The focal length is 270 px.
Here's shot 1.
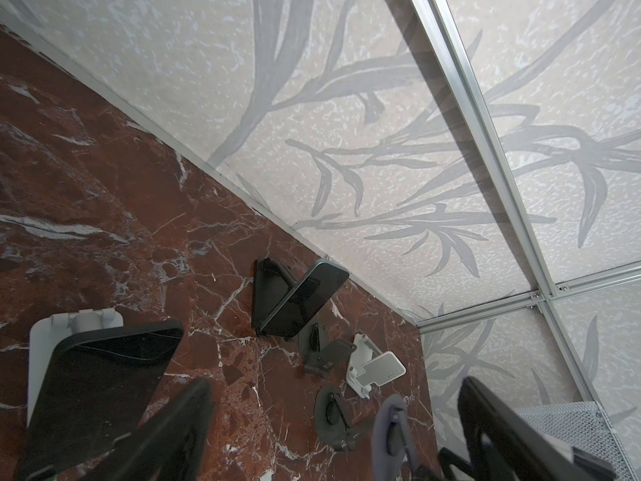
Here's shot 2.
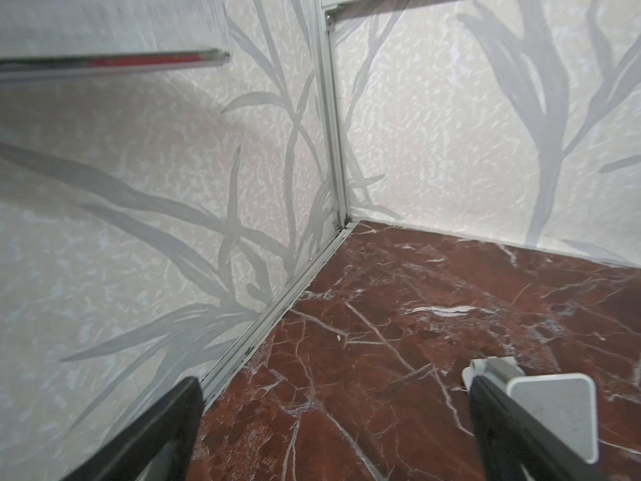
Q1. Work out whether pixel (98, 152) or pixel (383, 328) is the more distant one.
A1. pixel (383, 328)

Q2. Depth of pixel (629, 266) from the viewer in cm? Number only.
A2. 38.7

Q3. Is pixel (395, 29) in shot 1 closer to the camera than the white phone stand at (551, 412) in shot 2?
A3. nope

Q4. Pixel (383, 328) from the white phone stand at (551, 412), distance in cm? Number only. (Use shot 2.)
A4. 19.9

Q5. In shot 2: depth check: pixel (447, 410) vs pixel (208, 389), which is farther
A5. pixel (208, 389)

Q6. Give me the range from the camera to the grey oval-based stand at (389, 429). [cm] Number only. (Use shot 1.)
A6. 30.3

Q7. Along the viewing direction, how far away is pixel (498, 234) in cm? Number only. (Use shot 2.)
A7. 50.8

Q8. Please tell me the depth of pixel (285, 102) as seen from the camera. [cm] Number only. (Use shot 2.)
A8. 46.8

